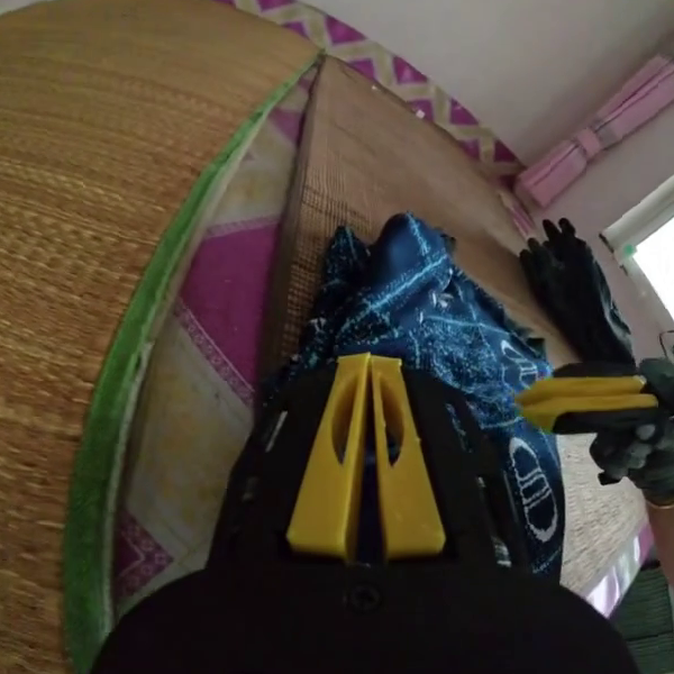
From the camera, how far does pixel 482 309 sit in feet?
1.167

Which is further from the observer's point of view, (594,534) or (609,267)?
(609,267)

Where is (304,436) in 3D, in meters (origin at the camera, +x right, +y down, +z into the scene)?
(-0.009, 0.027, 0.086)

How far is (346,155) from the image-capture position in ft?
1.539

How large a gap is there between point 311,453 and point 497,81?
2106 millimetres

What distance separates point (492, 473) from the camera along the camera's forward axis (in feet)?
0.226

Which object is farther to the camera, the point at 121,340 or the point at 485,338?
the point at 485,338

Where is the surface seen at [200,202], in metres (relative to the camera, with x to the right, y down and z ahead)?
(-0.108, -0.104, 0.226)

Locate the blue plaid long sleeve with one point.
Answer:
(428, 311)

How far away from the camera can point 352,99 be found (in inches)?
30.61

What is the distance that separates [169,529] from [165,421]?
0.059 metres

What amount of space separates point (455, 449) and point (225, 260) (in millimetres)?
226

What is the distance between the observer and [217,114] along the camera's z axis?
1.035ft

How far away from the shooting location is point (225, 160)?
271 millimetres

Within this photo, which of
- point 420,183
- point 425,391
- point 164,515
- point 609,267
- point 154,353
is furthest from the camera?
point 609,267

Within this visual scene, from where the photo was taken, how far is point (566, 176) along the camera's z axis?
142.2cm

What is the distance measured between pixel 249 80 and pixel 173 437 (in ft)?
1.886

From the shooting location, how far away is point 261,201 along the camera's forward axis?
302 mm
